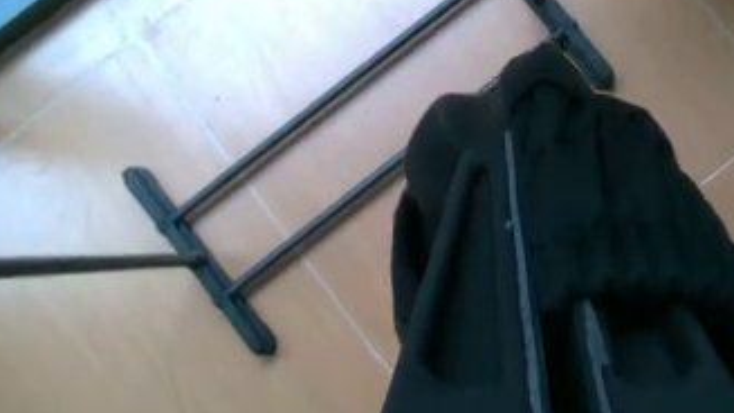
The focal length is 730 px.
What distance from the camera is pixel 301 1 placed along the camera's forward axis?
1299 mm

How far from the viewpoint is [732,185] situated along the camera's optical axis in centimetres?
119.4

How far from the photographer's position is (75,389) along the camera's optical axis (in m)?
1.350

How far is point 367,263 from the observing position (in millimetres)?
1286

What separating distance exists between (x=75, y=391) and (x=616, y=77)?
1.080m

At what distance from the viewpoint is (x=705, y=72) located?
3.974 ft

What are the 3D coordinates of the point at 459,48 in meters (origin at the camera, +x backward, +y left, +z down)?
(-1.269, -0.161, -0.277)

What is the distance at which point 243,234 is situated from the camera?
4.327 ft

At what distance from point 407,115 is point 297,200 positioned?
0.791 ft

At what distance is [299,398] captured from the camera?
1.283 metres

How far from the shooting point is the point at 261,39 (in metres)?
1.309

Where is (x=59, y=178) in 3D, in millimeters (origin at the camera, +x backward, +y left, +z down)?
(-1356, 524, -50)

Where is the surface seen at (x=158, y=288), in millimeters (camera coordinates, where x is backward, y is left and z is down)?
(-1340, 356, 141)

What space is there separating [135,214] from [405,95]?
0.508 meters

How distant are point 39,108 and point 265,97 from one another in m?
0.392

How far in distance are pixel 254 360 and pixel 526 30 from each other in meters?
0.737

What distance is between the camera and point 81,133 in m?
1.350

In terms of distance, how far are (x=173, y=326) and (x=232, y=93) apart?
41.6cm
